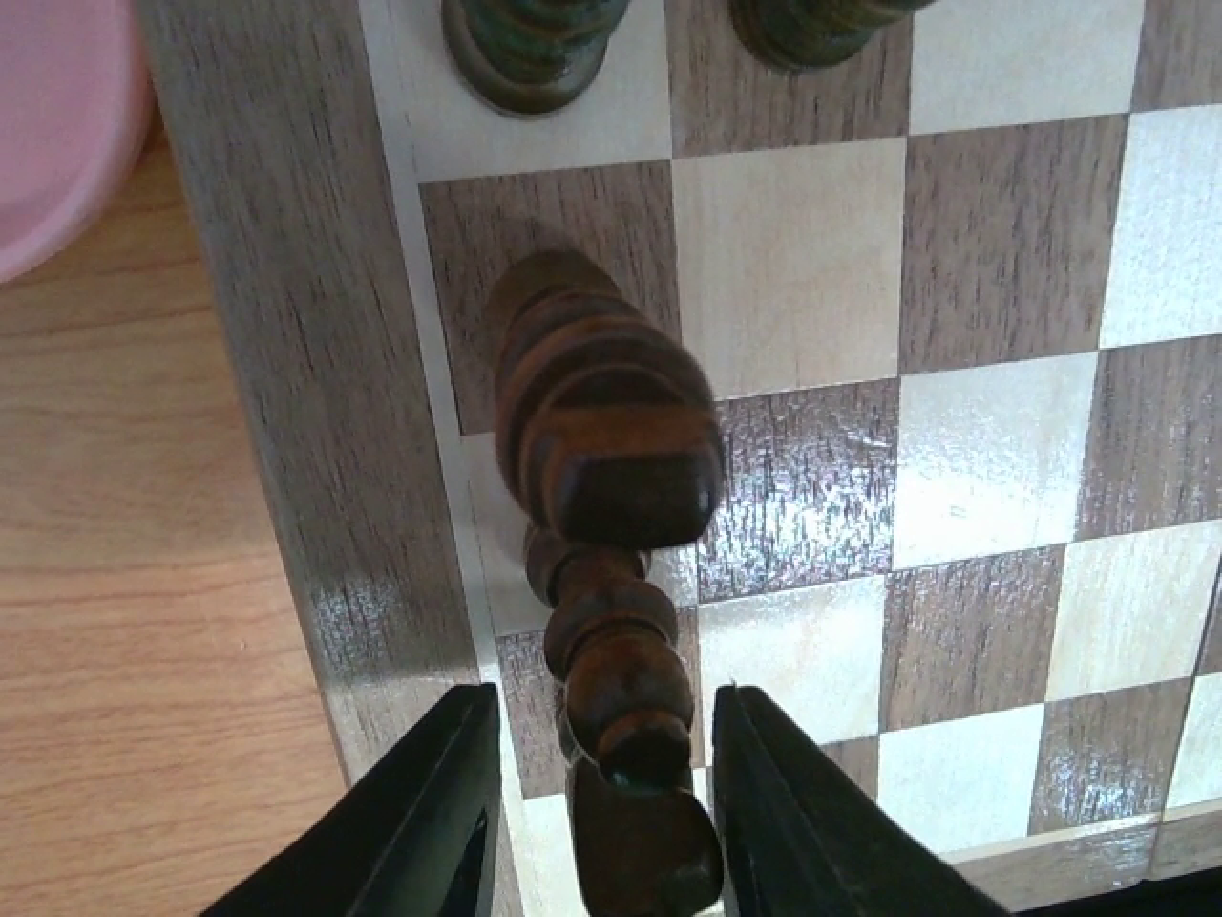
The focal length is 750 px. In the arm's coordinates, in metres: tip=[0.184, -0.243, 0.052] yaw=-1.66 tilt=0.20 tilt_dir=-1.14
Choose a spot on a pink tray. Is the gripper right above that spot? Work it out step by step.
Pink tray: pixel (73, 77)
Spot straight below the gripper: (609, 731)
Offset right in the image: about -0.062 m
Offset up in the image: about 0.080 m
Image right, in the arm's axes = (cos(yaw), sin(yaw)) = (cos(-1.66), sin(-1.66)) = (-0.089, -0.996)
Image up, in the arm's axes = (-sin(yaw), cos(yaw)) = (0.996, -0.089)
Move = offset right * image right + offset up * image up = -0.062 * (-0.089, -0.996) + 0.080 * (0.996, -0.089) = (0.085, 0.055) m
Target = tip + move = (0.184, -0.243) + (0.085, 0.055) = (0.269, -0.188) m
Distance to move = sqrt(0.085^2 + 0.055^2) = 0.101 m
Lined up (within 0.02 m)? 0.101 >= 0.02, so no
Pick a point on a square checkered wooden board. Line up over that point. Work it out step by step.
Square checkered wooden board: pixel (930, 256)
Spot straight below the gripper: (609, 731)
Offset right in the image: about 0.045 m
Offset up in the image: about 0.057 m
Image right, in the arm's axes = (cos(yaw), sin(yaw)) = (cos(-1.66), sin(-1.66)) = (-0.089, -0.996)
Image up, in the arm's axes = (-sin(yaw), cos(yaw)) = (0.996, -0.089)
Move = offset right * image right + offset up * image up = 0.045 * (-0.089, -0.996) + 0.057 * (0.996, -0.089) = (0.053, -0.050) m
Target = tip + move = (0.184, -0.243) + (0.053, -0.050) = (0.237, -0.293) m
Distance to move = sqrt(0.053^2 + (-0.050)^2) = 0.073 m
Lined up before the move (within 0.02 m)? 0.073 >= 0.02, so no
